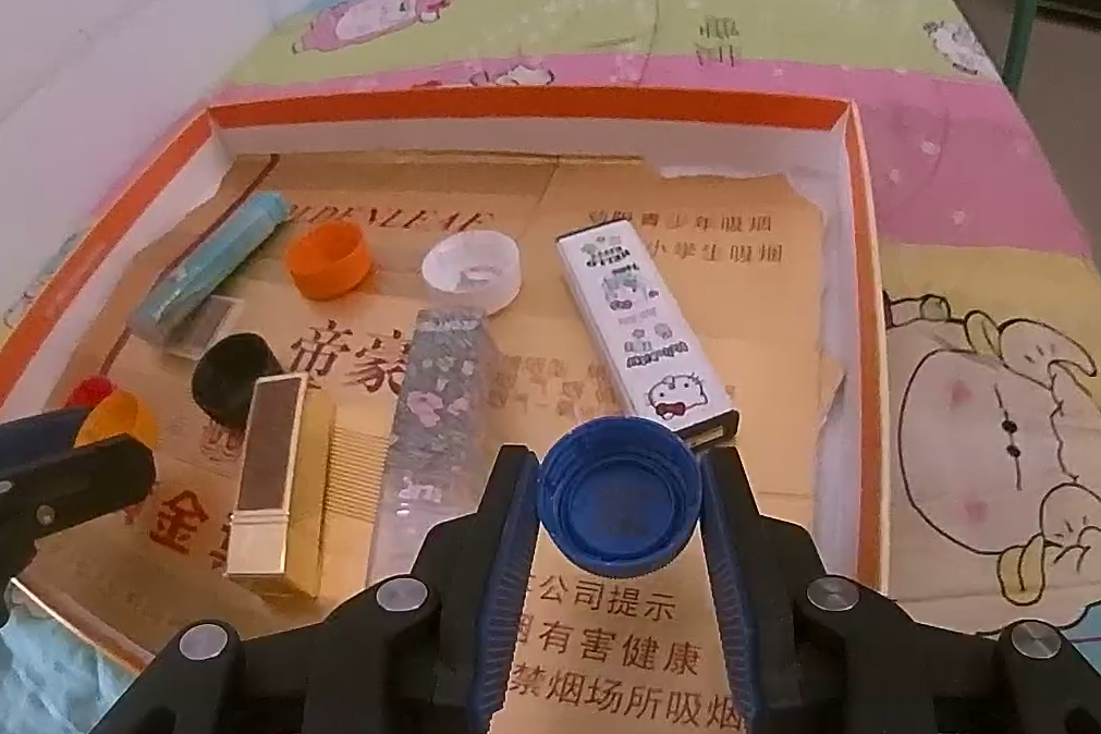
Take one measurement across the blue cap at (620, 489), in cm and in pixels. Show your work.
Real span ≈ 3.0 cm
Edges: (620, 417), (620, 576)
Apparent span = 576 - 417 = 159 px
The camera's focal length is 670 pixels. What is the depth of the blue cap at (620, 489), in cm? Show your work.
Depth = focal length · real span / apparent span = 670 · 3.0 / 159 = 12.6 cm
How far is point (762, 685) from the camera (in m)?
0.064
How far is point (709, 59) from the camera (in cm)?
32.2
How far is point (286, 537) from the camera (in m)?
0.140
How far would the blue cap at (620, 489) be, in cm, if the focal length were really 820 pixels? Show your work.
Depth = focal length · real span / apparent span = 820 · 3.0 / 159 = 15.5 cm
